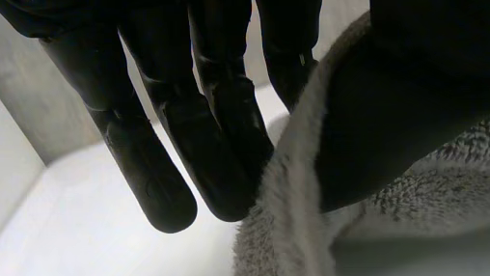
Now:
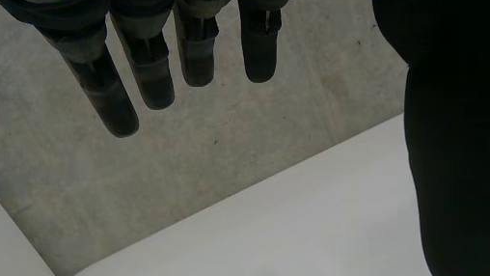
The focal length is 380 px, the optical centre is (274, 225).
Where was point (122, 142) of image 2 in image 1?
hidden
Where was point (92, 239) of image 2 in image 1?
[80, 122]
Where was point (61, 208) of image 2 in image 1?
[47, 82]
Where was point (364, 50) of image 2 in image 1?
out of view
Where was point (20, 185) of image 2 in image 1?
out of view
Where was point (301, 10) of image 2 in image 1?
out of view
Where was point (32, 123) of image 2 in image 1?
out of view
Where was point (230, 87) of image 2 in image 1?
out of view
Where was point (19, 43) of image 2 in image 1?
out of view
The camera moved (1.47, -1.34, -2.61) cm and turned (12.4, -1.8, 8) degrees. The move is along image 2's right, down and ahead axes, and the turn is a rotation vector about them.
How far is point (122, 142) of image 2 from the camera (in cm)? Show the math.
In image 1: hidden, so can't triangulate
Depth by eye ~ 63.6 cm
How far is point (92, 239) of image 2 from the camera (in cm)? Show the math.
In image 1: (80, 122)
Lens distortion: small
Without the rotation = (80, 122) rotated by (-12.4, 1.8, -8) degrees = (93, 233)
Parallax in y = 233 - 239 = -6 px, too small to triangulate
Depth by eye ~ 67.3 cm
